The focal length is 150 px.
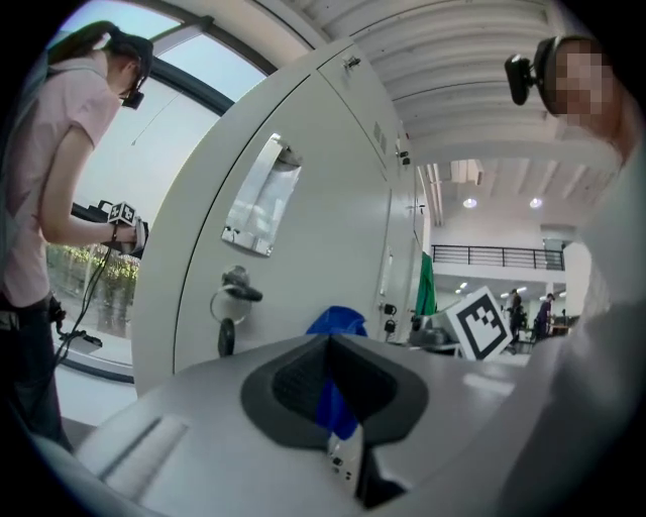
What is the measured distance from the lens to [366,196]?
0.249m

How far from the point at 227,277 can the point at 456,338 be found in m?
0.200

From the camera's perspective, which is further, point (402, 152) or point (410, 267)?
point (410, 267)

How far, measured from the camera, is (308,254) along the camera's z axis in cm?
15.8

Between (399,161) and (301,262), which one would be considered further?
(399,161)

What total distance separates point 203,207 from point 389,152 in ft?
1.435

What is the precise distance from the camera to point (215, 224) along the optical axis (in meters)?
0.091

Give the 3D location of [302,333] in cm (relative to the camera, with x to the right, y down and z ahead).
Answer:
(-2.4, 8.2, 15.6)

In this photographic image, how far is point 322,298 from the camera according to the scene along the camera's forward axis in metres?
0.177

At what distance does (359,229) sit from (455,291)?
771.0 centimetres

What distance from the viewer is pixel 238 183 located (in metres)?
0.100

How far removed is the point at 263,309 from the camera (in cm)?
12.2

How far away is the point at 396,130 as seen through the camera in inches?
16.16

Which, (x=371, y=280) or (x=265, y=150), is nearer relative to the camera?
(x=265, y=150)

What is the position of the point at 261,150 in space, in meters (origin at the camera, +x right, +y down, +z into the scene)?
(-0.054, -0.093, 0.109)

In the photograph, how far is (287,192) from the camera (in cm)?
13.3

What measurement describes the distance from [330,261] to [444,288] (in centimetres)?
768.9

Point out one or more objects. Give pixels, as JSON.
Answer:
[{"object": "blue strip", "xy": [331, 399]}]
